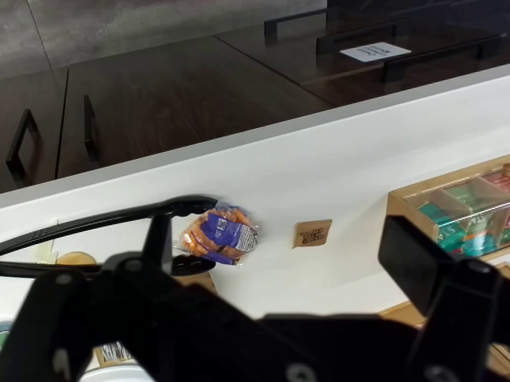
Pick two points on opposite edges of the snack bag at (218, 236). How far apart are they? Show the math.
True span ≈ 8.0 cm
Edge pixels: (211, 260), (228, 205)
Span in the image = √((228 - 211)² + (260 - 205)²) = 58 px
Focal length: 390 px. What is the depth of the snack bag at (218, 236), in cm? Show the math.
Depth = focal length · true span / span in the image = 390 · 8.0 / 58 = 53.8 cm
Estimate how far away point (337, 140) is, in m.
0.51
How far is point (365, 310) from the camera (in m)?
0.75
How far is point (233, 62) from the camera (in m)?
0.85
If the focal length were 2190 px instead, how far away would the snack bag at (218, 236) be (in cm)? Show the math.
Depth = focal length · true span / span in the image = 2190 · 8.0 / 58 = 302.1 cm
